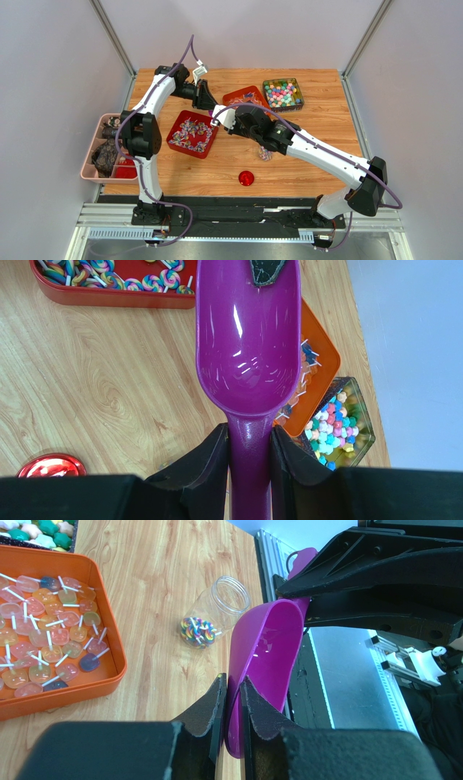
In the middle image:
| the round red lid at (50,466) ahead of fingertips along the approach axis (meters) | 0.037 |
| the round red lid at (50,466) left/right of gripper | left |
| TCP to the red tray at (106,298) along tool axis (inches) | 7.0 |
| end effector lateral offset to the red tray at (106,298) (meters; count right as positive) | -0.154 |
